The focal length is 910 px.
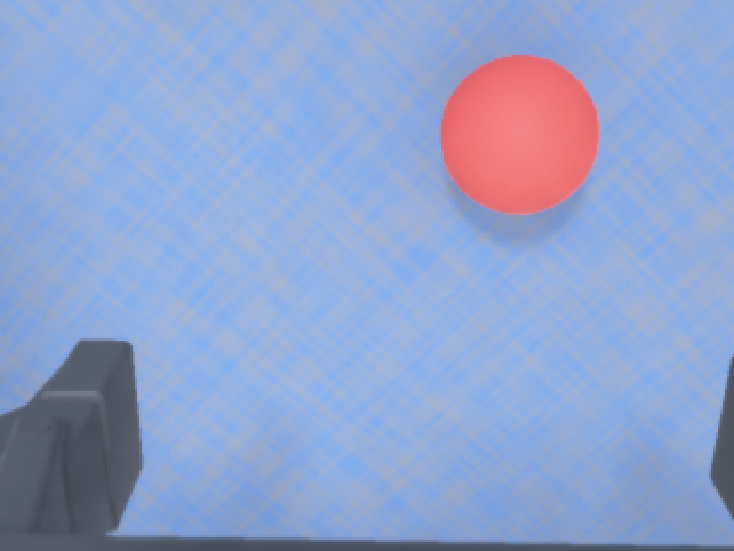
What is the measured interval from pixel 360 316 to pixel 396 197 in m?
0.041

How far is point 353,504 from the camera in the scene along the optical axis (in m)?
0.320

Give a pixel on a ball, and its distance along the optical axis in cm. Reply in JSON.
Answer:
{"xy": [520, 133], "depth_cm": 22.5}

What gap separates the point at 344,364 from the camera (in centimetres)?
29.9

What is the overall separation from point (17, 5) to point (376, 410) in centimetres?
16.5

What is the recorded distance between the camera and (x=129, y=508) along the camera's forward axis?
322mm

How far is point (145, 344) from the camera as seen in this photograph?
29.7 centimetres

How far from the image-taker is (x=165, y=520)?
1.062 feet

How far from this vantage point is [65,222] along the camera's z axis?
0.923 ft

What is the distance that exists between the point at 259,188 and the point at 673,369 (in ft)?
0.479

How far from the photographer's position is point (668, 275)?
0.933ft

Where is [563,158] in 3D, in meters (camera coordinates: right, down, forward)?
(0.050, -0.029, 0.229)

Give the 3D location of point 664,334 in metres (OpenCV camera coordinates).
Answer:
(0.096, 0.019, 0.292)

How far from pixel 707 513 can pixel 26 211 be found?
249 mm

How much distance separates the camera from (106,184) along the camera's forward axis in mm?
276
